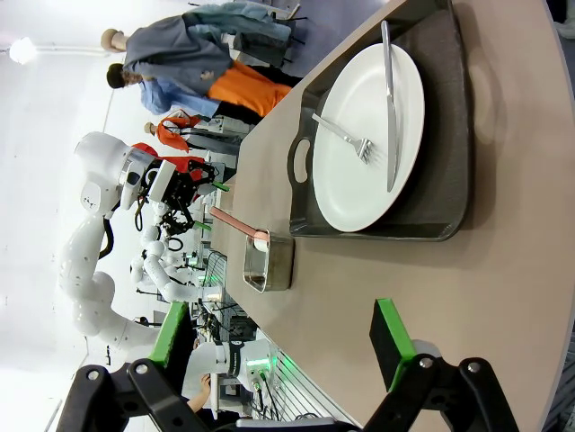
Operator: Need the closer of the spot at pixel x=451, y=302 and the plate near x=368, y=134 to the camera.
Robot: the spot at pixel x=451, y=302
Operator: For this image, determine the depth of the spot at pixel x=314, y=349. In mm, please.
Robot: 514 mm
Operator: How far back from the lens is the spot at pixel x=296, y=378 (mm)?
Robot: 896 mm
Operator: how far away is the spot at pixel x=367, y=300 from the camera in this shot
In mm, please.
Robot: 403 mm
Operator: At what distance from the camera does the spot at pixel x=336, y=214 appear (mm)?
Robot: 459 mm
Operator: Can you measure the plate near x=368, y=134 to the spot at pixel x=296, y=378 (mm)?
Robot: 756 mm
